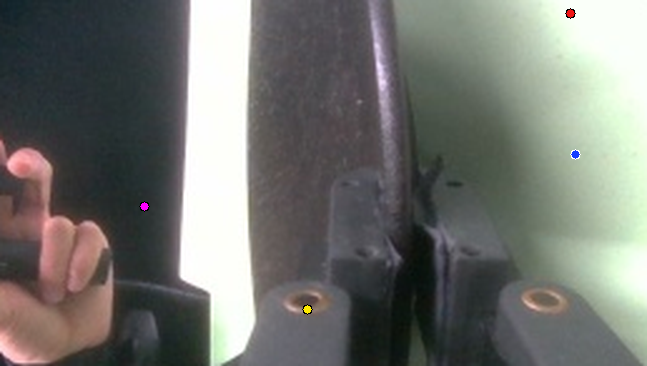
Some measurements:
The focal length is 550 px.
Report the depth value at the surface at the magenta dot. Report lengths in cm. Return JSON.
{"result_cm": 106.8}
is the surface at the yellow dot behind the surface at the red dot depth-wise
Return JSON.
{"result": false}
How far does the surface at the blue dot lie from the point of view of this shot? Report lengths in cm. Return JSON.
{"result_cm": 11.1}
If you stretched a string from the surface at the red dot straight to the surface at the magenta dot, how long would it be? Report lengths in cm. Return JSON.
{"result_cm": 103.8}
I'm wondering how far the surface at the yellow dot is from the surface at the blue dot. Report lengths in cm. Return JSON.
{"result_cm": 7.2}
